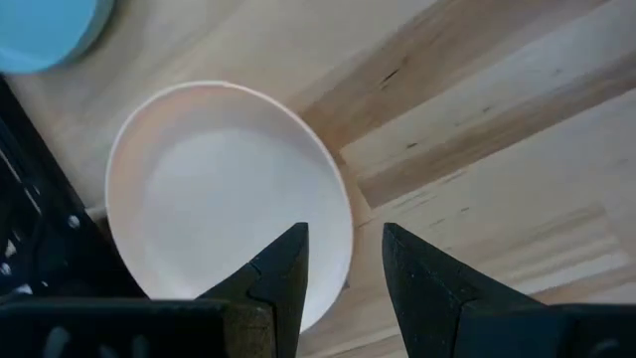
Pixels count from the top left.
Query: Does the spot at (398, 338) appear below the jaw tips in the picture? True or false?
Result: True.
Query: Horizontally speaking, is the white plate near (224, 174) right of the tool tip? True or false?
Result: False.
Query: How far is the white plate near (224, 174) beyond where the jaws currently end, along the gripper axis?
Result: 123 mm.
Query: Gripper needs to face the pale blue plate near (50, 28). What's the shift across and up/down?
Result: 211 mm to the left and 82 mm up.
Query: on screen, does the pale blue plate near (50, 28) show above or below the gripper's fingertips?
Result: Above.
